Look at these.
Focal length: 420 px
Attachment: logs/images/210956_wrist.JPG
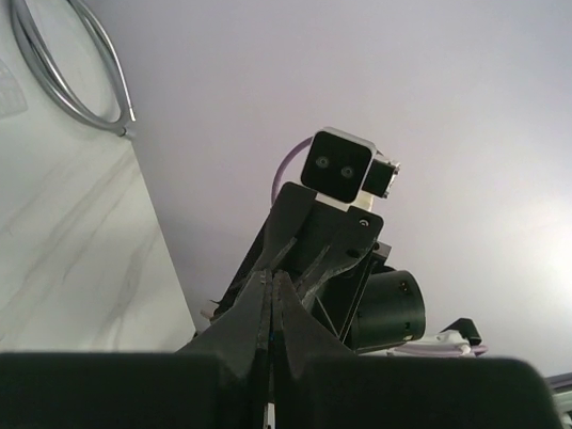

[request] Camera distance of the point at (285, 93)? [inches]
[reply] 29.6 inches.
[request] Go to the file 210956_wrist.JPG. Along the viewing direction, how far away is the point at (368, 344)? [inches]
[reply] 12.3 inches.
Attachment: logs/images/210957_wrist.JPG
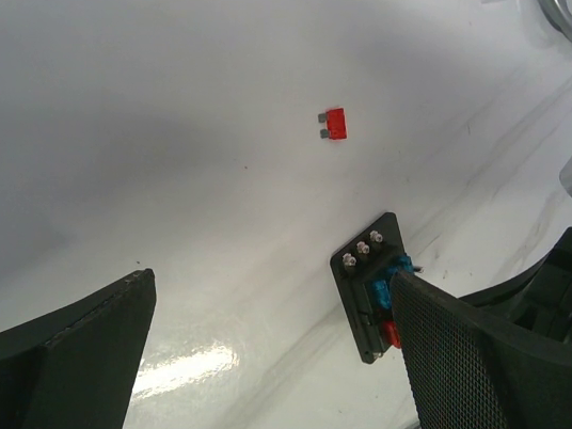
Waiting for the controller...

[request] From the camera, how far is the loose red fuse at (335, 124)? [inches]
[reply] 10.1 inches.
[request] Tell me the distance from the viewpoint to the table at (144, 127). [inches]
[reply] 7.1 inches.
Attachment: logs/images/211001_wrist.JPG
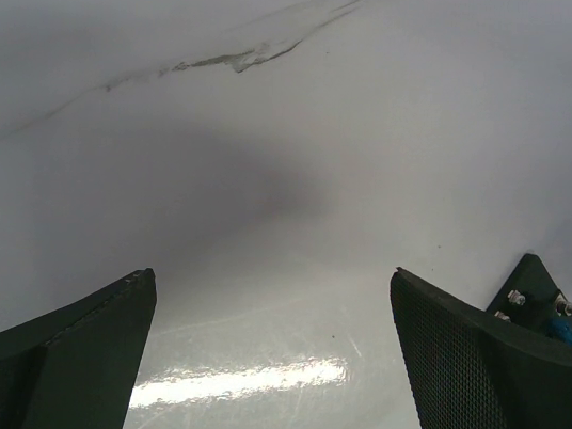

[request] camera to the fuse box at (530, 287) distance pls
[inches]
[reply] 9.7 inches.
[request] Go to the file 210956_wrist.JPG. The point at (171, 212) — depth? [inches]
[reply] 30.6 inches.
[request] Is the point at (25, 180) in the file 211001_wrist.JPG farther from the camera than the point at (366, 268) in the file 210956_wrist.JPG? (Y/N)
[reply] N.
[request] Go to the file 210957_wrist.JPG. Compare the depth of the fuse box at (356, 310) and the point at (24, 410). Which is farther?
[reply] The fuse box at (356, 310).
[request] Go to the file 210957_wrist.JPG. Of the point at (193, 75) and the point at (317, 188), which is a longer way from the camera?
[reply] The point at (317, 188).
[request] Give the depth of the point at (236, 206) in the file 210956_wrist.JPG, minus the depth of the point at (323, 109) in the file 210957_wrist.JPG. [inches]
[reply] 20.3 inches.
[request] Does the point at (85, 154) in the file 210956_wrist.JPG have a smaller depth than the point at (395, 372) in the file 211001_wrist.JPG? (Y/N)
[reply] N.
